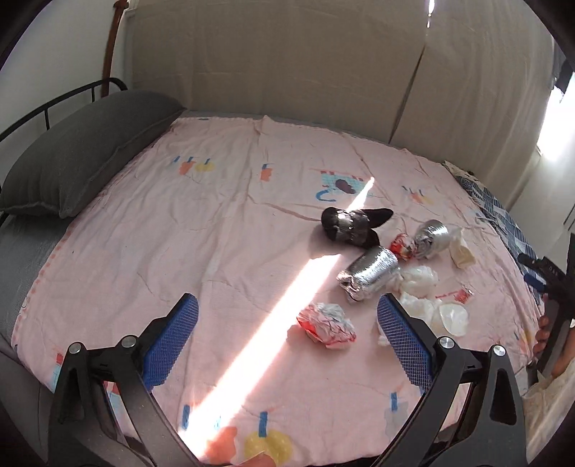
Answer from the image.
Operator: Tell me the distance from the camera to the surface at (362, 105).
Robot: 75.6 centimetres.
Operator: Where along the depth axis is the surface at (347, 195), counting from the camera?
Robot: 45.5 centimetres.
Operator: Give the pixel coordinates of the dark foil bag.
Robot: (347, 225)
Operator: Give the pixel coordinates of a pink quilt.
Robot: (223, 230)
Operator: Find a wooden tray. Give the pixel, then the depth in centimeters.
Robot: I can't answer that: there isn't a wooden tray in the photo.
